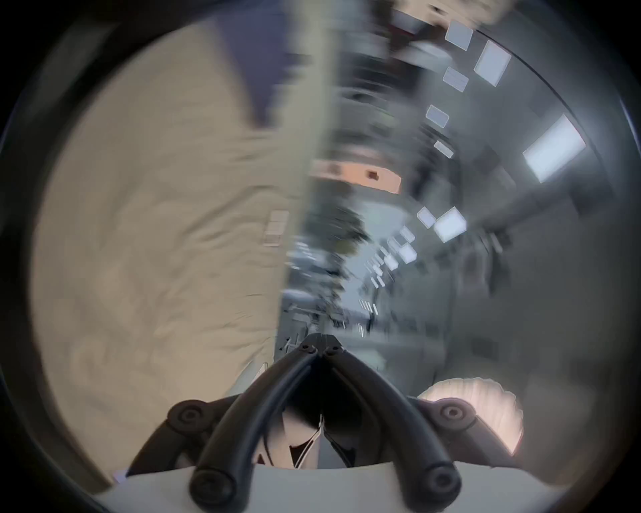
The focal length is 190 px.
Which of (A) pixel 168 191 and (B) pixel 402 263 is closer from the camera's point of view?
(A) pixel 168 191

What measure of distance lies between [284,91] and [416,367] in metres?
7.550

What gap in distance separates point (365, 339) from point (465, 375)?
350.7cm

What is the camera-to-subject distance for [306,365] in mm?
77

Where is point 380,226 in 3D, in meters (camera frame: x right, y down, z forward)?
(2.329, -1.181, 7.050)

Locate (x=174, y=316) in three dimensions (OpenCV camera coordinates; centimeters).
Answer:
(-32.4, 13.2, 32.6)

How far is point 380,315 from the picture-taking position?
6.983 metres

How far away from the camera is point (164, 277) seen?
294 millimetres

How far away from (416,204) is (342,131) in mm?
5568

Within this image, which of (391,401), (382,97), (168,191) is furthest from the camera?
(382,97)

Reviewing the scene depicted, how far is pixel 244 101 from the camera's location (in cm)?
34.4

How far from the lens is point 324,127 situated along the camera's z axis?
1157mm

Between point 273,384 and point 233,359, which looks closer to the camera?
point 273,384

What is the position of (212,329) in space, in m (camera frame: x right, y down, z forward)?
(-0.319, 0.215, 0.479)

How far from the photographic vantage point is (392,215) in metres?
6.993

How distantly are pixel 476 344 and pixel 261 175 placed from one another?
6333 millimetres

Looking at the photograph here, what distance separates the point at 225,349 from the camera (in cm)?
55.4

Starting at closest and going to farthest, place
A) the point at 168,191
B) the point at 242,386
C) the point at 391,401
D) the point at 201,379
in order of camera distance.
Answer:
the point at 391,401
the point at 168,191
the point at 201,379
the point at 242,386

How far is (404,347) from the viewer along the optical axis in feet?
18.151

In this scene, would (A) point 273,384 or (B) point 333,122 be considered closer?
(A) point 273,384

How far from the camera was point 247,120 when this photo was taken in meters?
0.392

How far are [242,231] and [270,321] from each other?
636 millimetres

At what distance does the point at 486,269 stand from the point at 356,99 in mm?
3418
